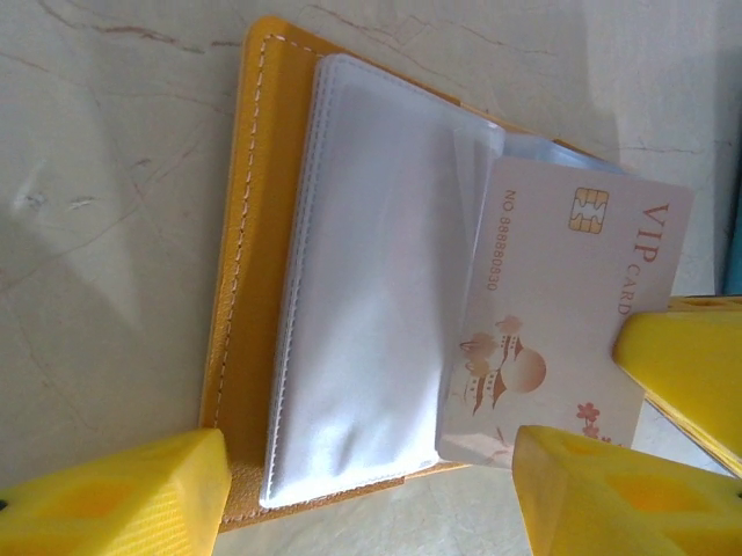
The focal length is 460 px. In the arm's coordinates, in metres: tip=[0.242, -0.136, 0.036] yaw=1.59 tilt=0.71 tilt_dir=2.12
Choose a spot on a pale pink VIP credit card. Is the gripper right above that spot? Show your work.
Pale pink VIP credit card: at (557, 314)
Going straight down, the gripper lands at: (334, 430)
Gap right in the image ≈ 0.061 m
Gap up in the image ≈ 0.021 m
Image right, in the arm's axes = (cos(yaw), sin(yaw)) = (cos(1.59), sin(1.59)) = (-0.019, 1.000)
Image up, in the arm's axes = (-sin(yaw), cos(yaw)) = (-1.000, -0.019)
Move = gap right * image right + gap up * image up = 0.061 * (-0.019, 1.000) + 0.021 * (-1.000, -0.019) = (-0.022, 0.061) m
Goal = tip + move = (0.242, -0.136) + (-0.022, 0.061) = (0.220, -0.075) m
Length of the move = sqrt((-0.022)^2 + 0.061^2) = 0.065 m
Lined up (within 0.02 m)? 0.065 >= 0.02, so no
